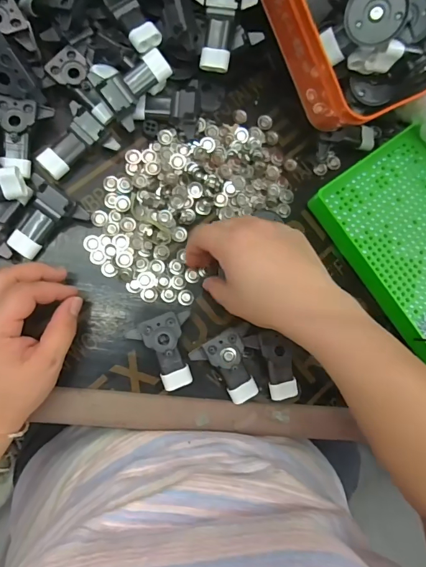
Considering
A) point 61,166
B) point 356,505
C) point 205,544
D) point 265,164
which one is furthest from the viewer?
point 356,505

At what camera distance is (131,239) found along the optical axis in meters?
0.36

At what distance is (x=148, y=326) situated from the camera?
33.2 centimetres

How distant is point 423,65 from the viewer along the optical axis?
30.6 cm

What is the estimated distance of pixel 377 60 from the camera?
304mm

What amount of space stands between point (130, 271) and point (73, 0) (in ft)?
0.75

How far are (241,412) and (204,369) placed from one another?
1.97 inches

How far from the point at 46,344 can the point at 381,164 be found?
352 mm

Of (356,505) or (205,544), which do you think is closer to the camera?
(205,544)

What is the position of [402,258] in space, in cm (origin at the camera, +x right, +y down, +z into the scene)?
(18.7, -2.5, 39.5)

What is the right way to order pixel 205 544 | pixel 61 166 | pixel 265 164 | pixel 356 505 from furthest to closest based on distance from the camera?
pixel 356 505 > pixel 265 164 > pixel 61 166 > pixel 205 544

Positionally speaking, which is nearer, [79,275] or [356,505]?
[79,275]

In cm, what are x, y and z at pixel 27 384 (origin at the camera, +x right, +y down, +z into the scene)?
(-13.1, 7.1, 27.6)

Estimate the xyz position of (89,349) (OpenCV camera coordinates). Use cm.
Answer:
(-10.9, 5.8, 34.6)

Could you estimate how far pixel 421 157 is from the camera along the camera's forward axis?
408 mm

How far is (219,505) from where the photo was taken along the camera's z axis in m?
0.29

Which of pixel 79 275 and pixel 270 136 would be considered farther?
pixel 270 136

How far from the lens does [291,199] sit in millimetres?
396

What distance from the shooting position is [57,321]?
0.29 metres

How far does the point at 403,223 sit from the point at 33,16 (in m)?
0.39

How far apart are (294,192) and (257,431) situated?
0.763 feet

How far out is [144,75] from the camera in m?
0.35

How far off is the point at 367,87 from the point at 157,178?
0.653 ft
